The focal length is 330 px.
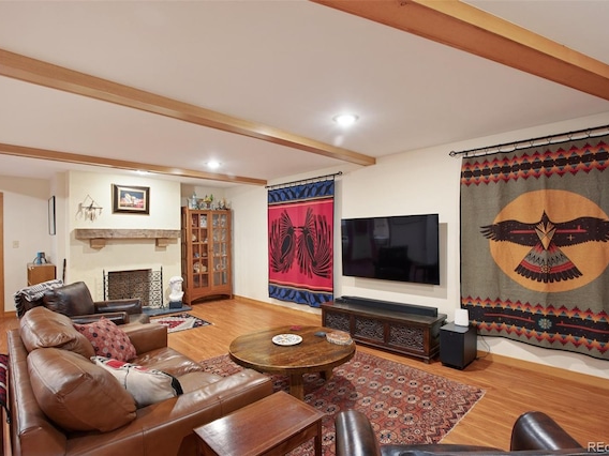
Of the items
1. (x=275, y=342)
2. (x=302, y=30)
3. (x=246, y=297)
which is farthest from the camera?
(x=246, y=297)

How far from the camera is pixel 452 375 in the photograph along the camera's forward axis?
305 cm

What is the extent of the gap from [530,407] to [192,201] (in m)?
5.98

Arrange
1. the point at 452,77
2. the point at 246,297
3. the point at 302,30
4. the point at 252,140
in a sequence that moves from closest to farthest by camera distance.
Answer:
the point at 302,30 < the point at 452,77 < the point at 252,140 < the point at 246,297

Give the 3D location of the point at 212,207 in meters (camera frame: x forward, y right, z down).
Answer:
(6.86, -1.90, -0.44)

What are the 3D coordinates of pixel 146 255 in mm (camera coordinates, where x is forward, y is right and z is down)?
(6069, -2890, 500)

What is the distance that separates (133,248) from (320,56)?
529 centimetres

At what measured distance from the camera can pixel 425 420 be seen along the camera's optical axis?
2.30 m

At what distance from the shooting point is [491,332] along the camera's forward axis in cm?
332

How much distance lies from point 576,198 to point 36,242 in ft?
26.2

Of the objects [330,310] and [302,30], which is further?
[330,310]

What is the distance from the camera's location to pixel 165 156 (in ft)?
14.1

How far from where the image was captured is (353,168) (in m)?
4.72

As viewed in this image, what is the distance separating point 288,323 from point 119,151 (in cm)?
327

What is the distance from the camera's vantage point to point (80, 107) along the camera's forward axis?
2663 millimetres

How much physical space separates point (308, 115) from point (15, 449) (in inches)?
105

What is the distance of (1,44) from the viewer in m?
1.84

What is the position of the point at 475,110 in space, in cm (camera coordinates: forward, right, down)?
(271, 145, -99)

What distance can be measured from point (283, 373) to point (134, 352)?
3.98ft

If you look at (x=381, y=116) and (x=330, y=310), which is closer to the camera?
(x=381, y=116)

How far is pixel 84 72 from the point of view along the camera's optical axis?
213cm

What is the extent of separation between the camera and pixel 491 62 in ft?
6.42

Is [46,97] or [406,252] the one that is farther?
[406,252]
